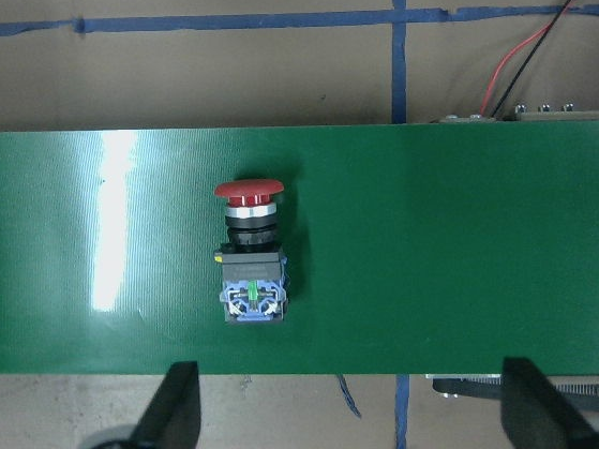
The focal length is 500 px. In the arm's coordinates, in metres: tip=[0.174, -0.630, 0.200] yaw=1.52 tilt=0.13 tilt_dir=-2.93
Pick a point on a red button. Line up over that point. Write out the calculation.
Red button: at (245, 192)
Spot straight below the gripper: (339, 291)
Error right in the picture ≈ -0.051 m
Error up in the picture ≈ 0.060 m
Picture right, in the arm's axes = (cos(yaw), sin(yaw)) = (cos(1.52), sin(1.52)) = (0.051, 0.999)
Picture up, in the arm's axes = (-sin(yaw), cos(yaw)) = (-0.999, 0.051)
Move = error right × picture right + error up × picture up = -0.051 × (0.051, 0.999) + 0.060 × (-0.999, 0.051) = (-0.063, -0.048) m
Goal = tip + move = (0.174, -0.630) + (-0.063, -0.048) = (0.111, -0.678) m
Distance to move = √((-0.063)² + (-0.048)²) = 0.079 m
Lined up before the move (within 0.02 m)? 0.079 ≥ 0.02, so no
